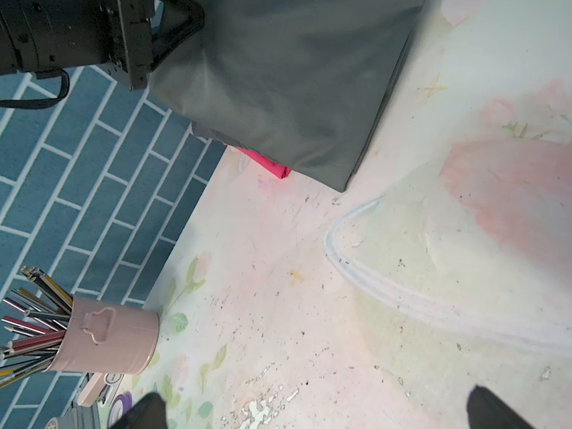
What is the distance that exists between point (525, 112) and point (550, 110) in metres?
0.015

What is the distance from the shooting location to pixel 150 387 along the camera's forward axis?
446 mm

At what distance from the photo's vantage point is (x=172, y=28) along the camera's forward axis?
10.01 inches

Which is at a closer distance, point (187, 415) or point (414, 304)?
point (414, 304)

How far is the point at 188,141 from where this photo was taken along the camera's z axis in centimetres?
57.9

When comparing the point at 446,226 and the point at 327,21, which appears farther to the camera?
the point at 327,21

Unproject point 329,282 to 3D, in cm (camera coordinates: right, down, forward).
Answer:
(4.3, 6.2, 29.6)

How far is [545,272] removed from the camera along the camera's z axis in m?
0.184

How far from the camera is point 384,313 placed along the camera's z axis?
24.7 cm

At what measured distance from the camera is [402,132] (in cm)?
30.1

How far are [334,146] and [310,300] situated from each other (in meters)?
0.150

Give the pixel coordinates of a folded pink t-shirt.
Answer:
[268,165]

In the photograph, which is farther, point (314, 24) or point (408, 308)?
point (314, 24)

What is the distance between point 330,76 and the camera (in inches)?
12.51

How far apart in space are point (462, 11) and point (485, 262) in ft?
0.791

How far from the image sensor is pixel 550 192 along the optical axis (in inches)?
7.77

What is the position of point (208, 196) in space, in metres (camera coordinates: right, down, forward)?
(-0.125, -0.026, 0.530)

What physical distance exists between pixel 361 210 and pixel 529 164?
5.43 inches
